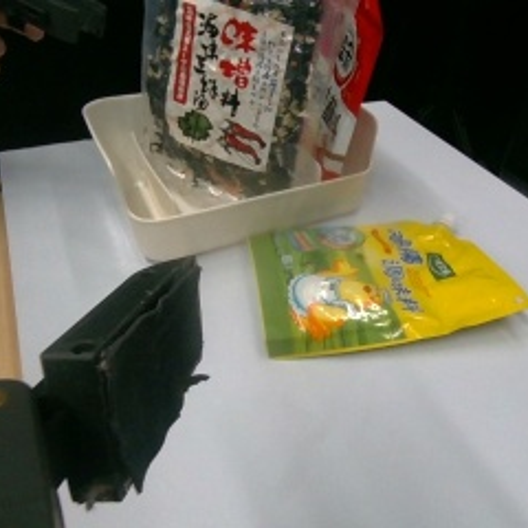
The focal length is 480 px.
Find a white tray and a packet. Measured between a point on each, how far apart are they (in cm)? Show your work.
White tray: at (179, 229), depth: about 37.4 cm
Packet: at (370, 287), depth: about 36.6 cm
Offset across the image: about 15.5 cm
Depth offset = 37.4 - 36.6 = 0.8 cm
Straight-line distance = sqrt(offset across the image^2 + depth offset^2) = sqrt(15.5^2 + 0.8^2) = 15.5 cm
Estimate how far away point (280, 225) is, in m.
0.429
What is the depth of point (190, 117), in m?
0.405
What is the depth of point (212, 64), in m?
0.380
